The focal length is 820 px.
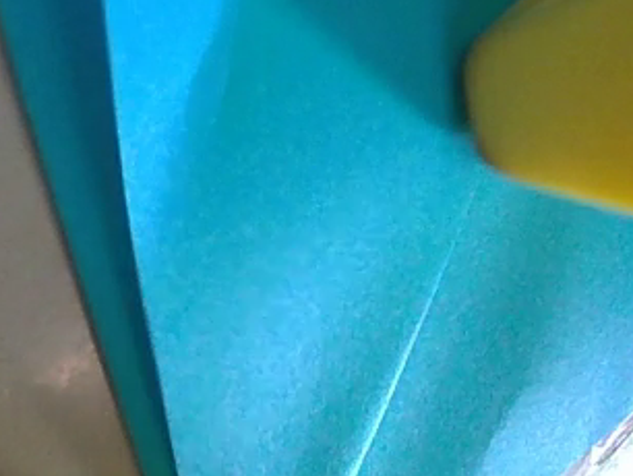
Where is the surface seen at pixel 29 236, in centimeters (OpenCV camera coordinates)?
(-2.4, 0.0, 6.7)

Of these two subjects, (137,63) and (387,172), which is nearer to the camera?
(137,63)

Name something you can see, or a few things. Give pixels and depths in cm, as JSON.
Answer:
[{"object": "sheet", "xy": [329, 216], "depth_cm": 8.8}]

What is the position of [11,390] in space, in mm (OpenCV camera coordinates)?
(-26, 13, 68)

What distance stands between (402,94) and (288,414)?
0.124ft

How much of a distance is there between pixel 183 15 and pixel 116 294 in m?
0.026

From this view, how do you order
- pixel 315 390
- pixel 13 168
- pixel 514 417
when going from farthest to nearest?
pixel 514 417 → pixel 315 390 → pixel 13 168

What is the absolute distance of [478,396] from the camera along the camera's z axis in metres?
0.113

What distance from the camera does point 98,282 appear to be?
72 millimetres

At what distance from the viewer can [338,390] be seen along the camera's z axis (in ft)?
0.306

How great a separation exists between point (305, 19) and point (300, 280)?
2.6 cm

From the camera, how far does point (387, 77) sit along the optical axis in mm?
92

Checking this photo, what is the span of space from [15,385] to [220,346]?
21mm

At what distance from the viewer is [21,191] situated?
6.6 centimetres

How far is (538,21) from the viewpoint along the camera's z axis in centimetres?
8.8

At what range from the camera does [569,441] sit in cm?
13.4

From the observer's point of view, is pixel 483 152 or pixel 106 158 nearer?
pixel 106 158

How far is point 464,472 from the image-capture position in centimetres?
11.4
